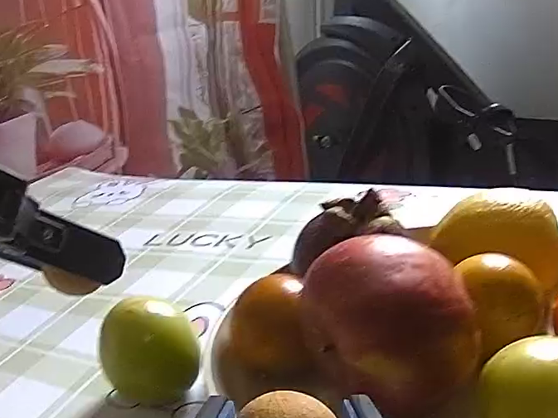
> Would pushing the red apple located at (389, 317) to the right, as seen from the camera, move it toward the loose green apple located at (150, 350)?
no
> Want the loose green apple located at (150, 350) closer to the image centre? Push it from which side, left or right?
left
